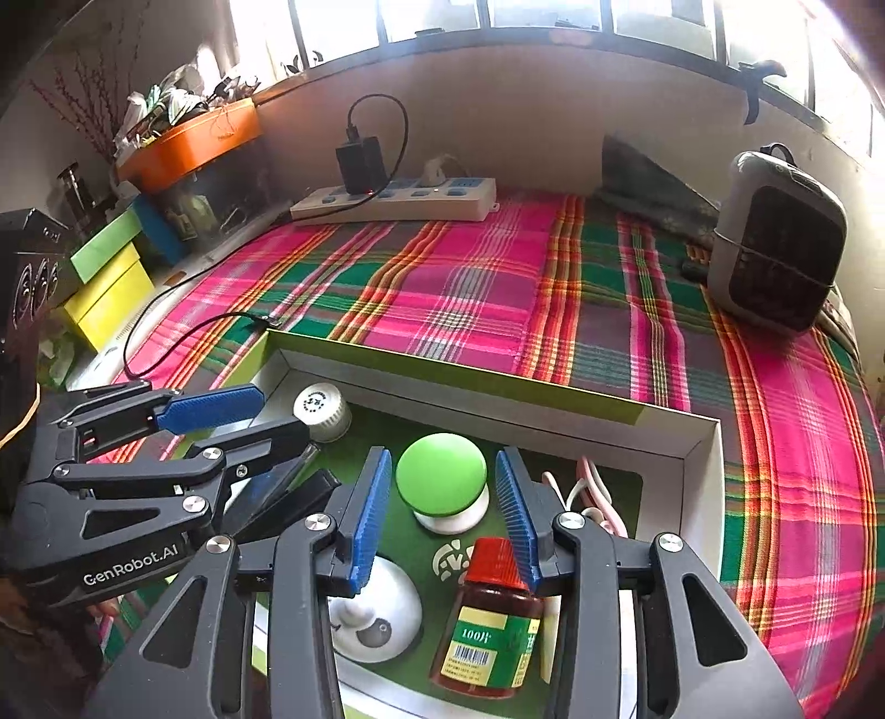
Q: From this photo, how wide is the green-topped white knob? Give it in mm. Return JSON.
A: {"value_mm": 32}
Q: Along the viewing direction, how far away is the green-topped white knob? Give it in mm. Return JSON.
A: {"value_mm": 118}
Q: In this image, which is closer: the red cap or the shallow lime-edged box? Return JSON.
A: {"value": "red cap"}
